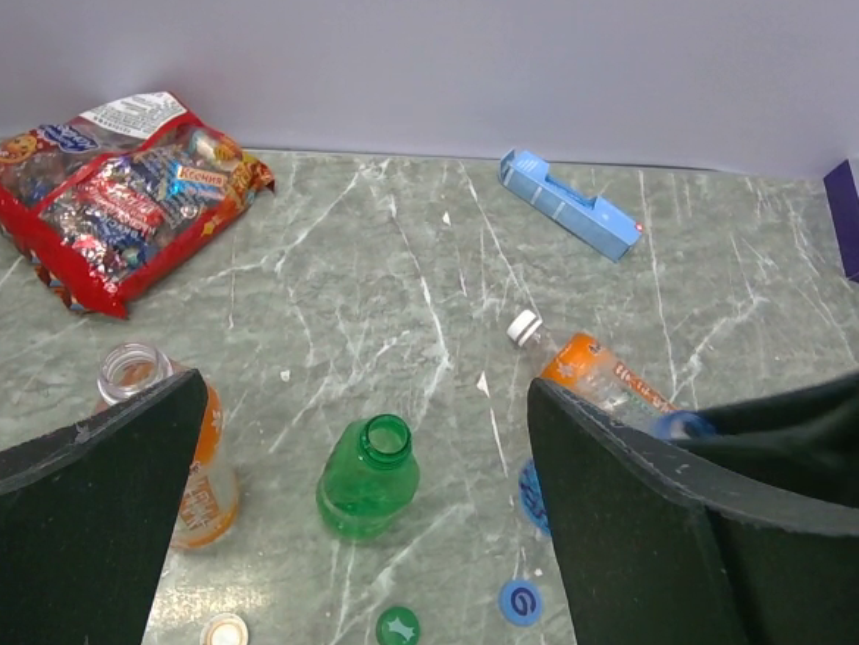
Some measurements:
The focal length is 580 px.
1. If you compare how far the green cap at (x=397, y=625) and the green bottle are from the gripper's fingertips, which one is closer?
green bottle
2. Can you tell me if the white cap at (x=223, y=638) is right or left of the green bottle in this shot?
left
3. The candy bag at (x=106, y=197) right or left of gripper?
left
4. If someone dragged the green bottle to the candy bag at (x=106, y=197), would that drag bring the object closer to the camera or farther from it?
farther
5. The candy bag at (x=106, y=197) is the goal: which vertical direction on screen gets the green cap at (x=397, y=625) there?
up
6. Considering only the vertical axis of the image, is the green bottle down or up from the white cap at (x=223, y=638)?
up
